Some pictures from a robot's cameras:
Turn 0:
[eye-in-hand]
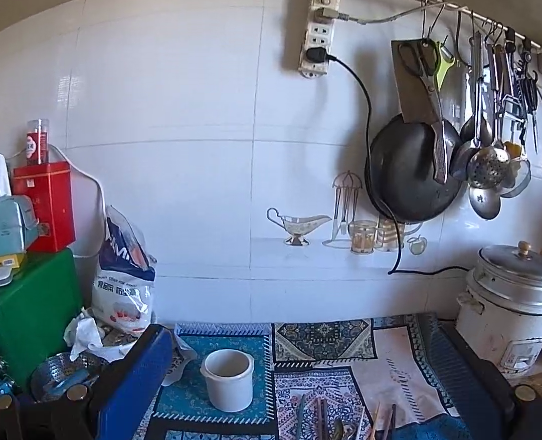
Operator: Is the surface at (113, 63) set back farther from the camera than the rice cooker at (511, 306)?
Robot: yes
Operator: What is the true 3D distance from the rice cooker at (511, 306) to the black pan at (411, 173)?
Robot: Best guess: 34.3 cm.
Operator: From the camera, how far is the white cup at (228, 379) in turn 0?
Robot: Close to 45.7 cm.
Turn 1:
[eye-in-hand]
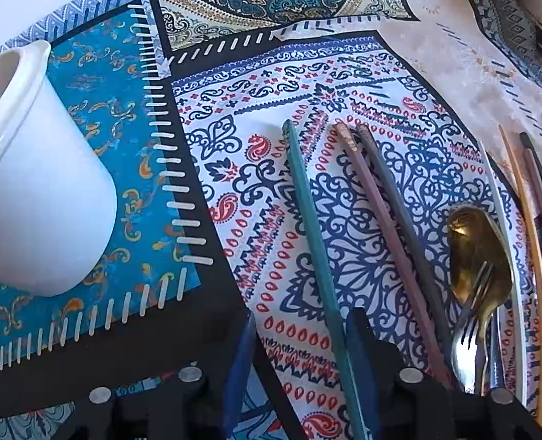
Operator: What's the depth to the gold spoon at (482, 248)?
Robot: Roughly 12.1 cm from the viewpoint.
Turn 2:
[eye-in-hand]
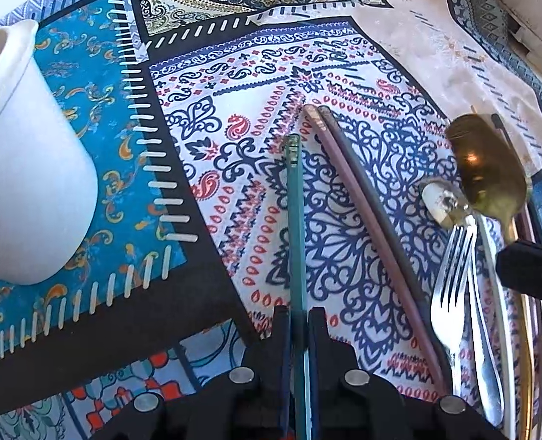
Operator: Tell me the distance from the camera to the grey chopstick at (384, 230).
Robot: I'd estimate 14.2 cm.
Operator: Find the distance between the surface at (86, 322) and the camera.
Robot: 11.8 cm from the camera.
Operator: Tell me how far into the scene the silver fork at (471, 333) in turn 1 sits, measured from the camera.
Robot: The depth is 11.4 cm.
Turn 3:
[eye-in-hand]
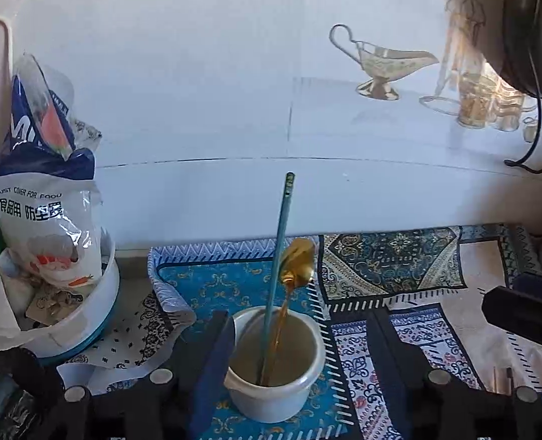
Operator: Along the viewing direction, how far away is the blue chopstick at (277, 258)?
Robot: Somewhere near 27.0 cm.
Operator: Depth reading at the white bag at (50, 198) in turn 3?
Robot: About 22.7 cm from the camera.
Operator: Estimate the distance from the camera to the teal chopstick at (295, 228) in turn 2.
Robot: 13.5 cm from the camera.
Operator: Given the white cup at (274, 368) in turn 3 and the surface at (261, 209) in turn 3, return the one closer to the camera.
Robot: That's the white cup at (274, 368) in turn 3.
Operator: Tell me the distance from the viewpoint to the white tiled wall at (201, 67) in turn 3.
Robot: The camera is 28.4 cm from the white tiled wall at (201, 67) in turn 3.
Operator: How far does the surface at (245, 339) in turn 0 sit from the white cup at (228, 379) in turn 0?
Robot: They're about 22.5 cm apart.
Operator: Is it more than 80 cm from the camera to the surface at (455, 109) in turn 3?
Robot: no
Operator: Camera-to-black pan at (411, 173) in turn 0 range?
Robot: It's roughly 53.8 cm from the lens.
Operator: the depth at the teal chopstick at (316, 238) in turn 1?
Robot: Somewhere near 13.9 cm.
